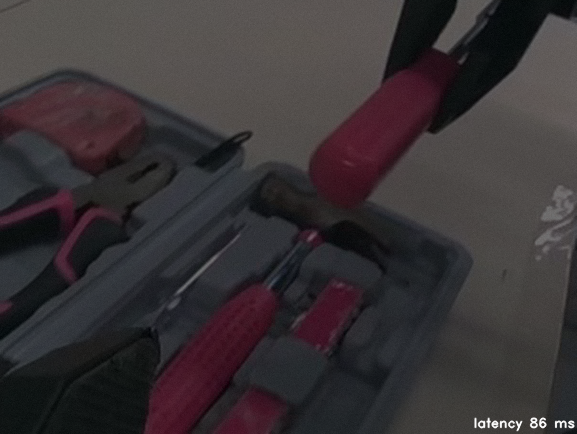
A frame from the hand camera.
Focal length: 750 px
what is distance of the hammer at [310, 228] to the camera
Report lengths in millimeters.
approximately 365 millimeters

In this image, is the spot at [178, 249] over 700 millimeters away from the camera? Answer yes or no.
no

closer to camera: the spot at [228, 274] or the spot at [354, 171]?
the spot at [354, 171]

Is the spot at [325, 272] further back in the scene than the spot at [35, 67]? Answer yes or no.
no

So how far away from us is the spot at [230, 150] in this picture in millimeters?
approximately 394 millimeters

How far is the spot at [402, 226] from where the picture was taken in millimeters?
approximately 370 millimeters

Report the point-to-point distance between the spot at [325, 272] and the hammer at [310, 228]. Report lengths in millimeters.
approximately 37 millimeters

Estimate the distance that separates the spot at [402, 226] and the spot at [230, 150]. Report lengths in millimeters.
approximately 97 millimeters

